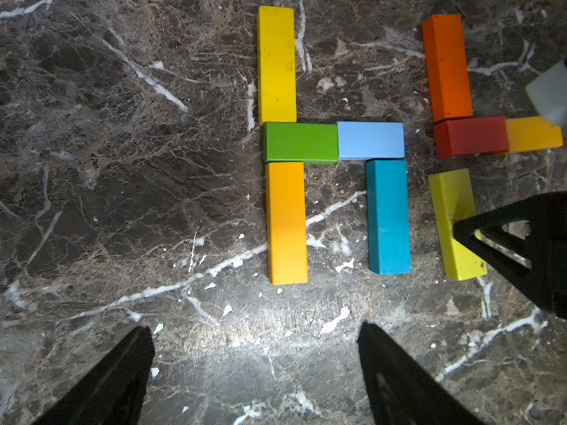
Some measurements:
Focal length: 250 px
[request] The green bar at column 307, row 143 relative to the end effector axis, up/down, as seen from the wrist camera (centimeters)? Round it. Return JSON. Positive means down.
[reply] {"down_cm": -3}
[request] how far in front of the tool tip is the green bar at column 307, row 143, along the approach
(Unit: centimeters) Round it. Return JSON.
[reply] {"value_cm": 14}
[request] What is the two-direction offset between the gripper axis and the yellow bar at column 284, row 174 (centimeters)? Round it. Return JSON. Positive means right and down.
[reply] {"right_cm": 3, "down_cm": -1}
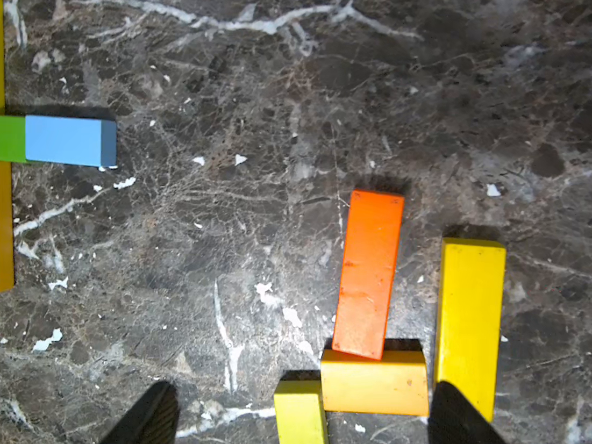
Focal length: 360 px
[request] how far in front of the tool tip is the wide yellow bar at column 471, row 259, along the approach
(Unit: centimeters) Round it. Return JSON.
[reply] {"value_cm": 9}
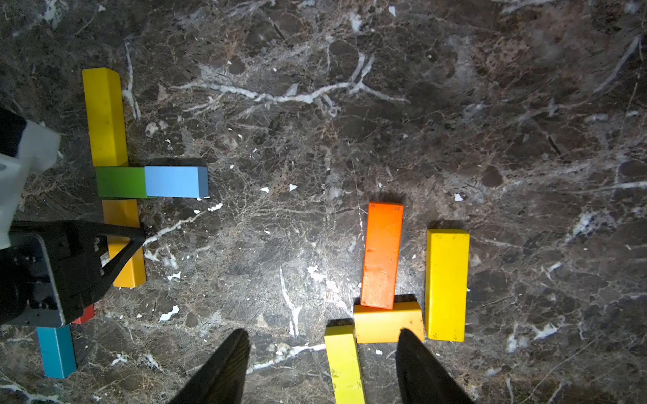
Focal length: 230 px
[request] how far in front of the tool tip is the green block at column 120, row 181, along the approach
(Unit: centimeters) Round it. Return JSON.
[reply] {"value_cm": 16}
